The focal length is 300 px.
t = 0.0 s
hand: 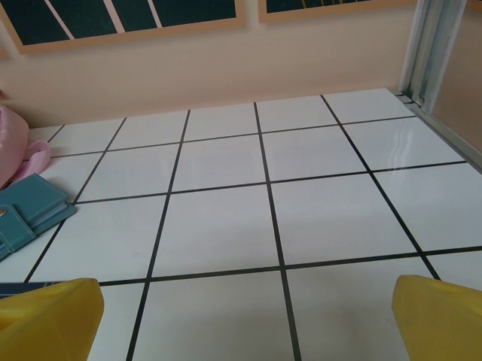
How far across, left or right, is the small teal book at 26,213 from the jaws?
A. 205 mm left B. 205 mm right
A
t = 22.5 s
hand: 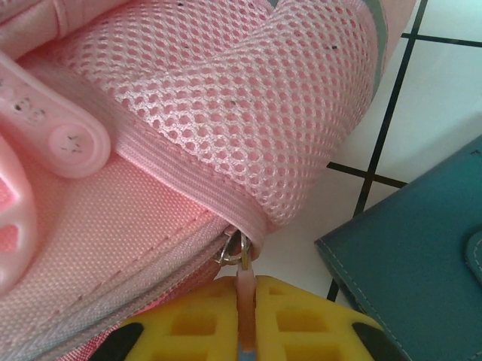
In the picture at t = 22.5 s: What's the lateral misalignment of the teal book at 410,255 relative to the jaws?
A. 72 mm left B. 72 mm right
B
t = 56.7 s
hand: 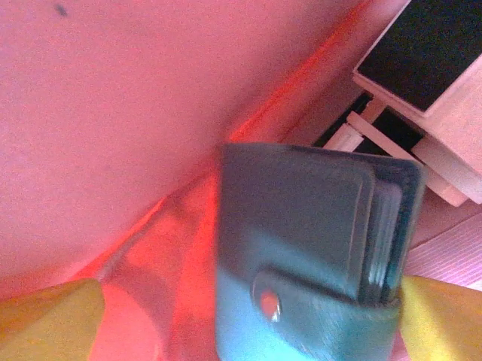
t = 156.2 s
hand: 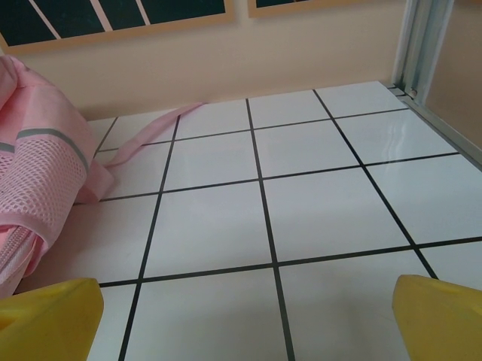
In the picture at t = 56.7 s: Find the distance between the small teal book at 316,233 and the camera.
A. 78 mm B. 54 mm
A
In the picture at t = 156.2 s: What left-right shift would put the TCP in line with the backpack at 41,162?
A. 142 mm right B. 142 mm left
B
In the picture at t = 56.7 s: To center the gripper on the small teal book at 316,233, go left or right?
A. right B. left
A
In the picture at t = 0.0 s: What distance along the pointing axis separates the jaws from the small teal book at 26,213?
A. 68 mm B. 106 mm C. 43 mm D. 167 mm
D
